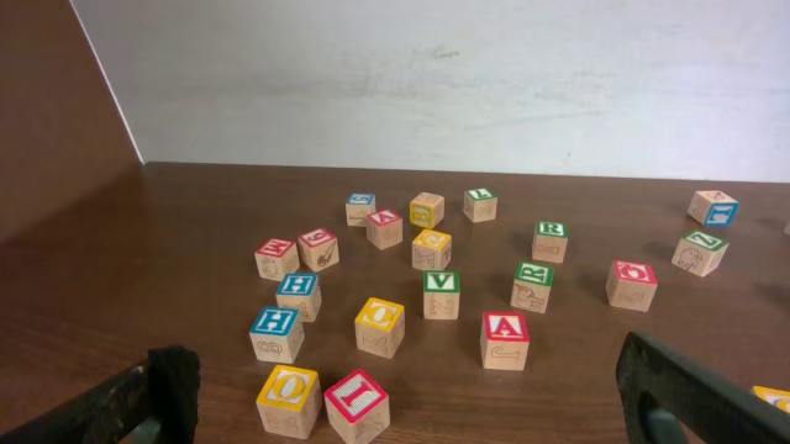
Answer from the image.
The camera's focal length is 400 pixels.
Tell me whether the pale block near (289, 401) is left or right of the end effector.
left
In this picture, how far from the camera is the pale block near (289, 401)?
247mm
